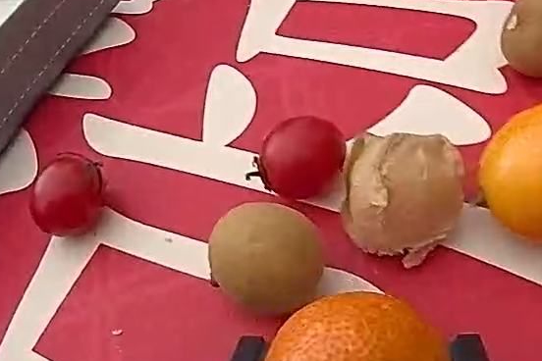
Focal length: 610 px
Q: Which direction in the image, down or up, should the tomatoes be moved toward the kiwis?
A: down
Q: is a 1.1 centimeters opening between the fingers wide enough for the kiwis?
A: no
